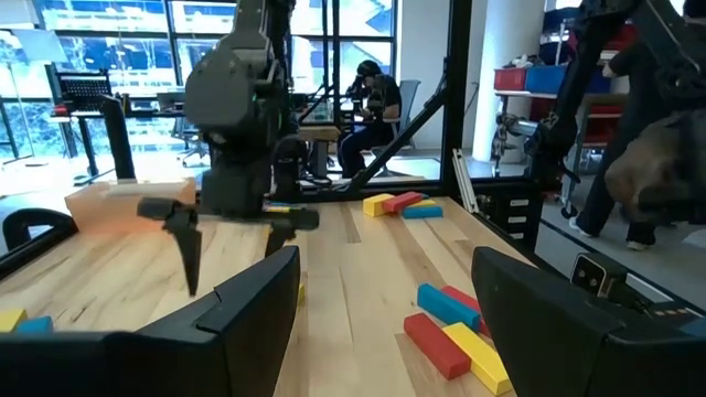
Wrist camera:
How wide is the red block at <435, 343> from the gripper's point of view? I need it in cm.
2.7 centimeters.
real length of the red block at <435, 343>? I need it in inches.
3.0 inches.
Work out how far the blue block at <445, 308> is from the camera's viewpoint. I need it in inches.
14.9 inches.
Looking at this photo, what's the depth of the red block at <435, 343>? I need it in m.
0.329 meters.
